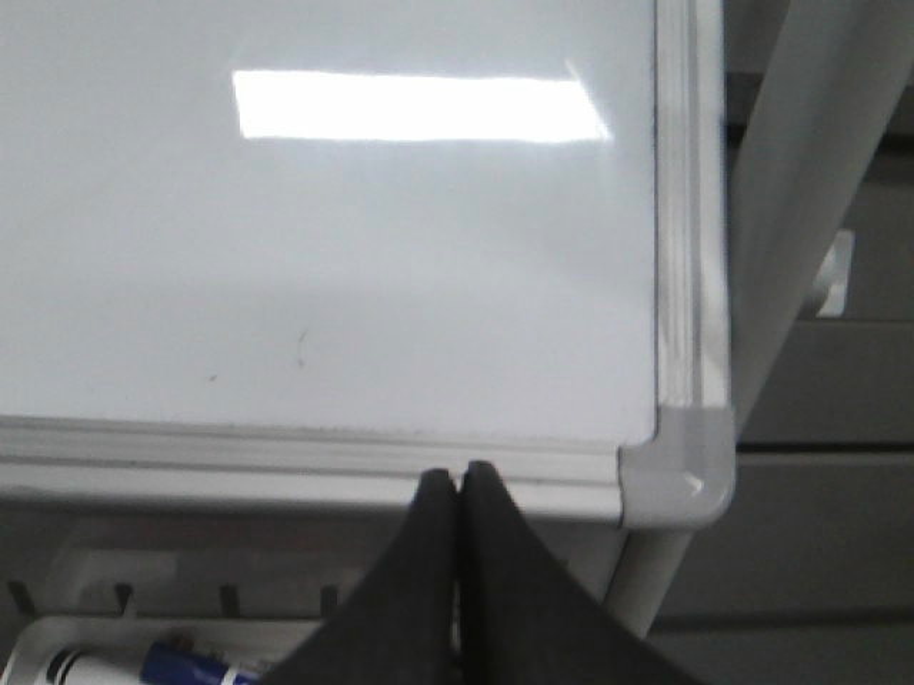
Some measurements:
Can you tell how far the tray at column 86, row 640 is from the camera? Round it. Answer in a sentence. The camera depth at the tray at column 86, row 640 is 0.30 m.
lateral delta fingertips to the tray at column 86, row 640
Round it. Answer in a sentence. For the fingers to line up with the tray at column 86, row 640, the hand should shift 0.16 m to the left.
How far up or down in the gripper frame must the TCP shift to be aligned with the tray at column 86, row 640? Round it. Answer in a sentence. The gripper's vertical error to the tray at column 86, row 640, expressed in its own frame, is 0.16 m down.
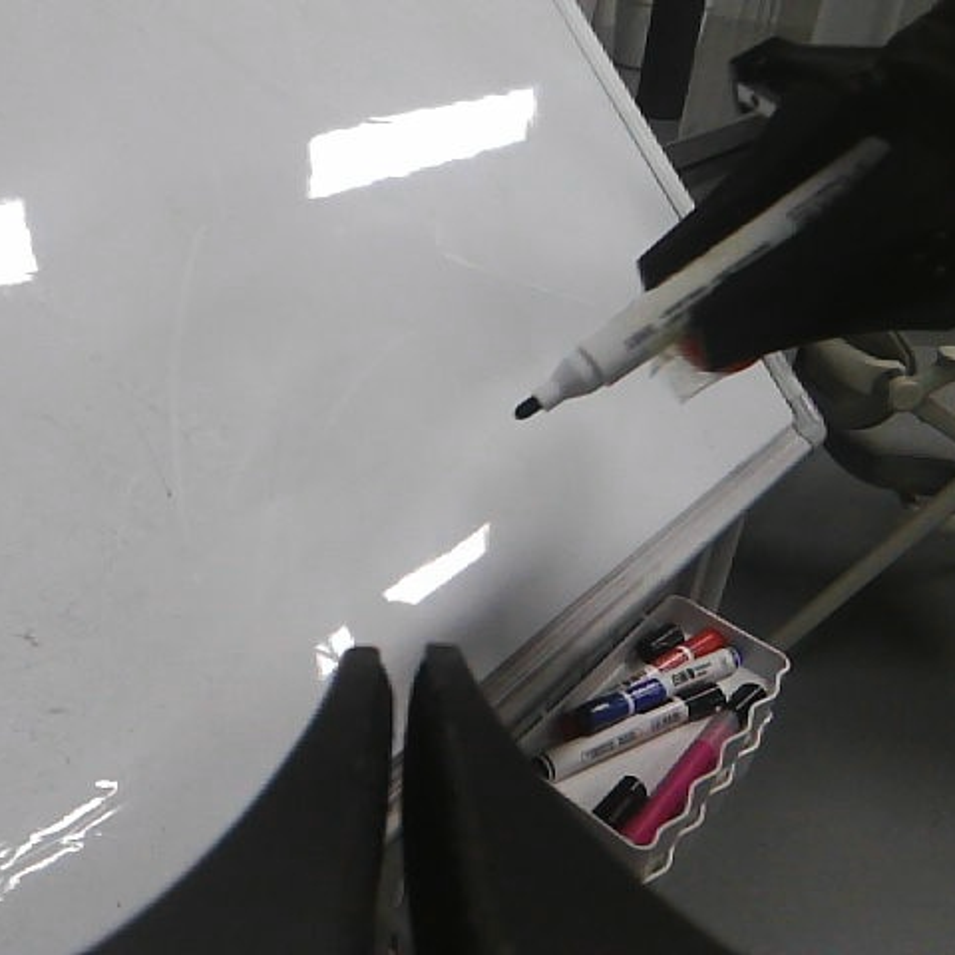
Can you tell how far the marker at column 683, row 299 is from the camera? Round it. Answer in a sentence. The camera depth at the marker at column 683, row 299 is 0.26 m.
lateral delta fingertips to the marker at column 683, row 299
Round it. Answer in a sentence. For the fingers to line up with the marker at column 683, row 299, the hand should shift 0.08 m to the right.
